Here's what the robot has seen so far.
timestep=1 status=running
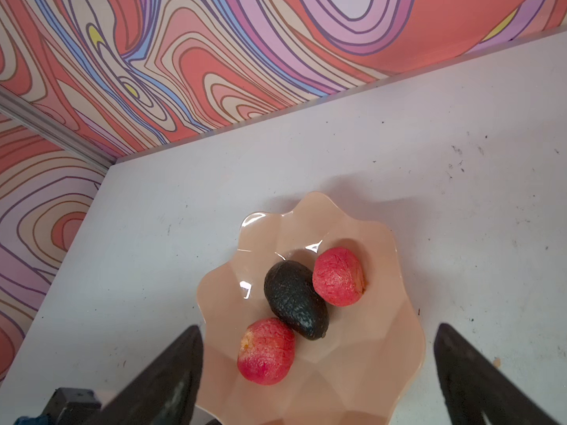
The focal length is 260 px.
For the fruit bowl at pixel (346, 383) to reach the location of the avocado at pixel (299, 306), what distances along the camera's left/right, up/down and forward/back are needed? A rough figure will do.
Left: 0.05 m, up: 0.06 m, forward: 0.02 m.
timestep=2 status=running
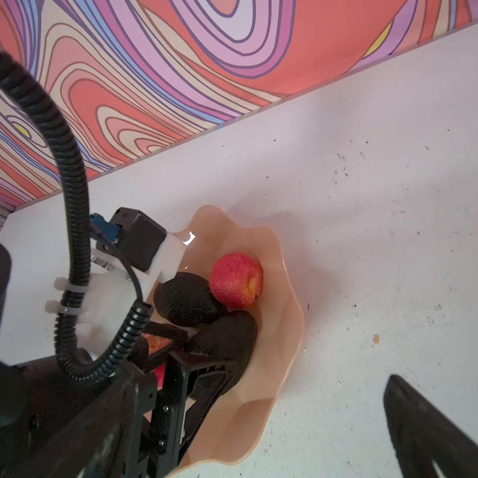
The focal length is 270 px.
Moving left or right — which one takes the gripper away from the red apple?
Right.
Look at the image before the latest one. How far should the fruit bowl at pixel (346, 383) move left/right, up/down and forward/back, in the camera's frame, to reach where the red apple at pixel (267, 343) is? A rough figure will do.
Left: 0.08 m, up: 0.03 m, forward: 0.00 m.
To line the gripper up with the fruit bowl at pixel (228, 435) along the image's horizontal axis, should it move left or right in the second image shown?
Left.
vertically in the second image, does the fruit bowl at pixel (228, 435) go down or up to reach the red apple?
Up.
